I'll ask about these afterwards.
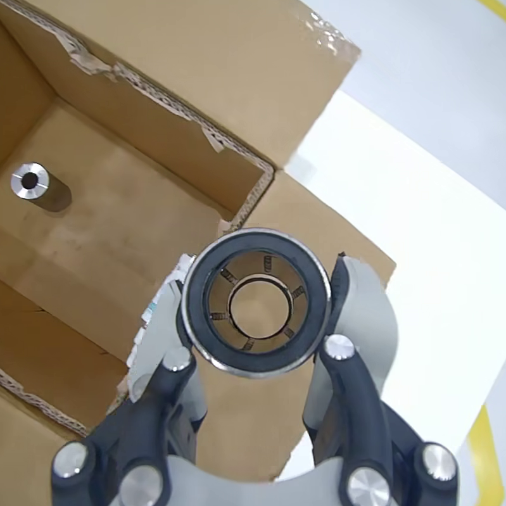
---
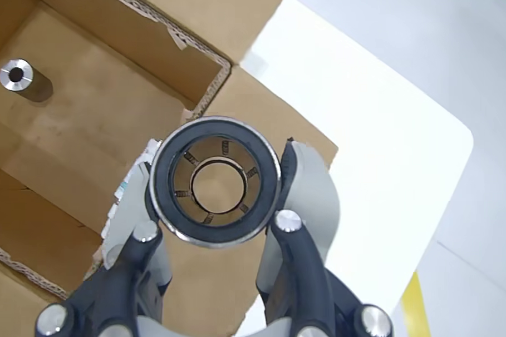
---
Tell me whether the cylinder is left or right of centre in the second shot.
left
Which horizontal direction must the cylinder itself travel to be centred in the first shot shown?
right
